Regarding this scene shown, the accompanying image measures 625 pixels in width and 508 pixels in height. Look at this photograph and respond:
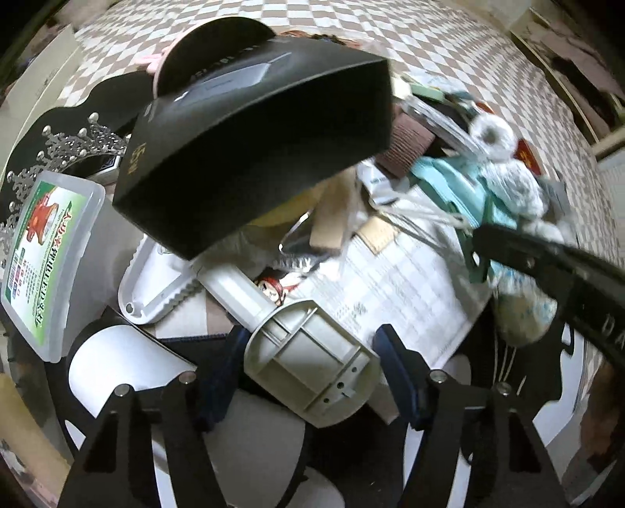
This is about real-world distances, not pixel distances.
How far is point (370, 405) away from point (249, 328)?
107 mm

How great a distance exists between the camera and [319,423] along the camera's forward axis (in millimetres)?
100

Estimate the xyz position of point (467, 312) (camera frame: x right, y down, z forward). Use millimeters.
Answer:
(121, 34, 153)

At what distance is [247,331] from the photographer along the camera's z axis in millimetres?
107

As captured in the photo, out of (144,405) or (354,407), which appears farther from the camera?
(354,407)

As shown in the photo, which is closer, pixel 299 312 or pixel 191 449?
pixel 191 449

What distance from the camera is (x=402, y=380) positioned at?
8.1cm

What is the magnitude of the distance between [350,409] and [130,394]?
99 mm

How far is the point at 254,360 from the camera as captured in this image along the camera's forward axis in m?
0.10

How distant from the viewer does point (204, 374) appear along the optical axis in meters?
0.08

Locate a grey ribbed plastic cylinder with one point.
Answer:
[313, 364]

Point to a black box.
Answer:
(254,149)

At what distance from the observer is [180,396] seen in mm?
62

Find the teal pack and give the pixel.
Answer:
(449, 184)

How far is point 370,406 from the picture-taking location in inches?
5.78

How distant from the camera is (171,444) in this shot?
0.04 meters

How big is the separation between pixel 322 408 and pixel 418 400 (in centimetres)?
5.2

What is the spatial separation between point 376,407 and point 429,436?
114 mm

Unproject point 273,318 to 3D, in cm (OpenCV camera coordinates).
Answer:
(-1.6, 2.3, 10.6)
